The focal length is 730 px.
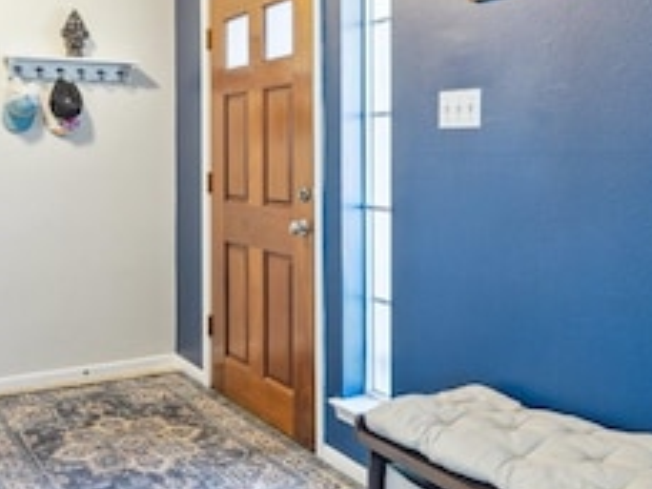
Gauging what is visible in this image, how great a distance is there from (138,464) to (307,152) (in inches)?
54.0

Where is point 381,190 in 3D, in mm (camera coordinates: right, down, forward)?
(182, -223, 2890)

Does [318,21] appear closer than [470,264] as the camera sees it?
No

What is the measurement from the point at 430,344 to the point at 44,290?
2.09 m

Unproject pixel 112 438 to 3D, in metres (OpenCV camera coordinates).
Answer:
(-0.91, 0.79, 3.00)

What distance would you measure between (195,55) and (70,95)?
690 millimetres

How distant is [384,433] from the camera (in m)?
1.93

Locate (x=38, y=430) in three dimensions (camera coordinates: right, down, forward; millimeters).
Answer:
(-1248, 787, 3038)

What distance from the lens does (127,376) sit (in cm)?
387

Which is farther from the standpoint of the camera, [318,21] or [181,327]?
[181,327]

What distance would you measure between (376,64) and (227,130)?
920 mm

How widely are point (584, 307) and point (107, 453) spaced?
1832 mm

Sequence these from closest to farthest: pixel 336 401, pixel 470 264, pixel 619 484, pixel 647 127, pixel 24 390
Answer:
pixel 619 484, pixel 647 127, pixel 470 264, pixel 336 401, pixel 24 390

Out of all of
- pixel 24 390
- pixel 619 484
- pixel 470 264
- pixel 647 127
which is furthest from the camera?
pixel 24 390

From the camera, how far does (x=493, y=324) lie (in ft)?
7.60

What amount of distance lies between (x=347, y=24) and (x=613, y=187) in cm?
124

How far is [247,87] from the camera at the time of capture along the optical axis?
3.31 m

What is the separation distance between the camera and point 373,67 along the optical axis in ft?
9.45

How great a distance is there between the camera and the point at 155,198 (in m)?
3.92

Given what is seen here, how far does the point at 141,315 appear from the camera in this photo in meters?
3.95

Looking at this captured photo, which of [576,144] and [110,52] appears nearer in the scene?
[576,144]

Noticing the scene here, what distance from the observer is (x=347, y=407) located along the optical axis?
2.79 metres

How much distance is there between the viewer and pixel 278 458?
294 cm
